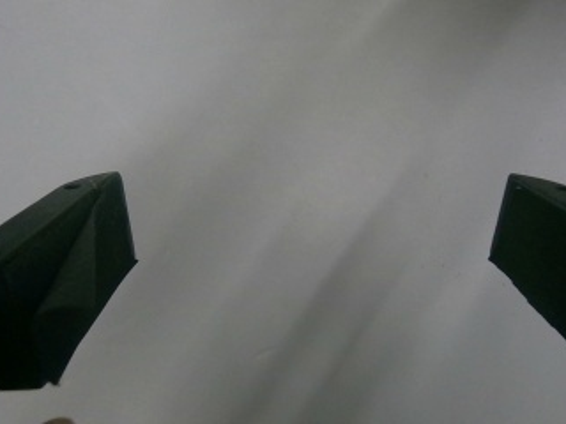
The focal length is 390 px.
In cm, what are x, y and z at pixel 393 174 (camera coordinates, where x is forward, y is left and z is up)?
(14.4, -4.2, 1.4)

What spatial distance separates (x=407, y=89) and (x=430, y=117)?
0.014m

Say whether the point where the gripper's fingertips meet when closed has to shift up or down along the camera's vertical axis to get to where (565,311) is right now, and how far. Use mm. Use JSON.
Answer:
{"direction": "down", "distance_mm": 22}

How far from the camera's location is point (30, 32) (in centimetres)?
16.1

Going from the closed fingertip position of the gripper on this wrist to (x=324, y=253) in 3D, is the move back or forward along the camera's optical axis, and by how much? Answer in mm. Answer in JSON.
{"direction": "forward", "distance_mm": 35}

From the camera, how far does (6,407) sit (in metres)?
0.136

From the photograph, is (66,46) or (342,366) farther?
(66,46)

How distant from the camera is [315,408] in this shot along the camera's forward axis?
135 mm

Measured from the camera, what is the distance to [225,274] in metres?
0.143

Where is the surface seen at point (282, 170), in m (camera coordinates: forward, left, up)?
(0.147, 0.000, 0.016)

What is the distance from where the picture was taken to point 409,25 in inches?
5.98

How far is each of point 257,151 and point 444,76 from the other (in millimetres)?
79

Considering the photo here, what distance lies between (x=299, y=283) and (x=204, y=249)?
38 millimetres

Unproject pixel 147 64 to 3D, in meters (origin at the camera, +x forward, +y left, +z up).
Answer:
(0.156, 0.054, 0.060)

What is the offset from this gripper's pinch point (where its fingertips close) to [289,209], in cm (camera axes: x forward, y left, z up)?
(3.8, 0.6, -0.4)

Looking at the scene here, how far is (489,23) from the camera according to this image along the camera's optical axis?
0.150 metres

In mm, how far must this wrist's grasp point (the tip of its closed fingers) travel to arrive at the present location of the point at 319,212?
37

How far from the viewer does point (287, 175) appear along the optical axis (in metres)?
0.147

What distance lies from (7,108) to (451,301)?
189mm

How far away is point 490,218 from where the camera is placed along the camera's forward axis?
0.140 m

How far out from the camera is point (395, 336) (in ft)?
0.448

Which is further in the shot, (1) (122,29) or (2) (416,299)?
(1) (122,29)

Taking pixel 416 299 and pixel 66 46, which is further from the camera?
pixel 66 46

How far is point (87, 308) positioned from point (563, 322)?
88 millimetres
